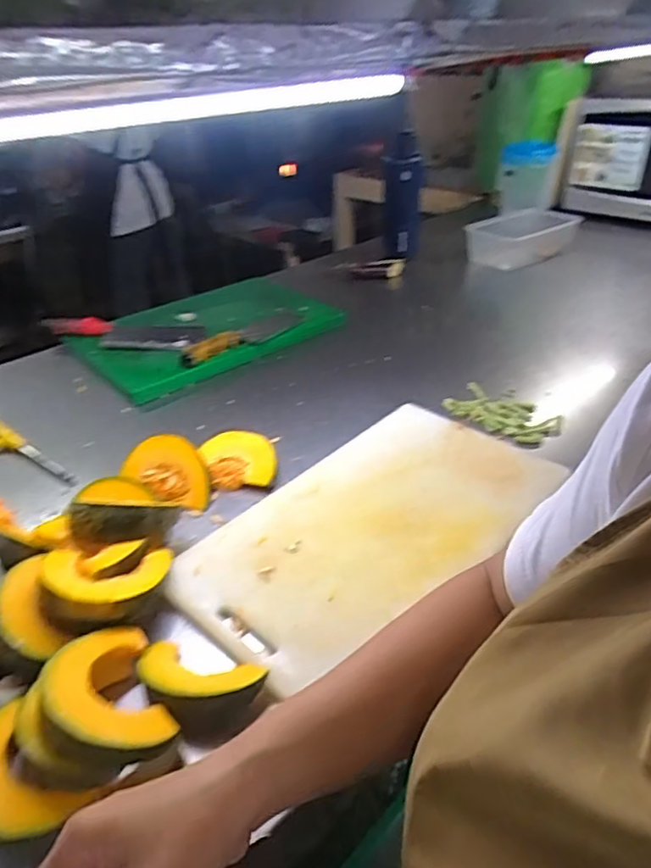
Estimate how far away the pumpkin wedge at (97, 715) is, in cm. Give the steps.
Edges: (86, 635), (133, 761)
Actual size ≈ 10.6 cm
Size in pixels = √((133 − 86)² + (761 − 635)²) = 134 px
Focal length ≈ 590 px
Distance from the camera = focal length × actual size / size in pixels = 590 × 10.6 / 134 = 46.7 cm
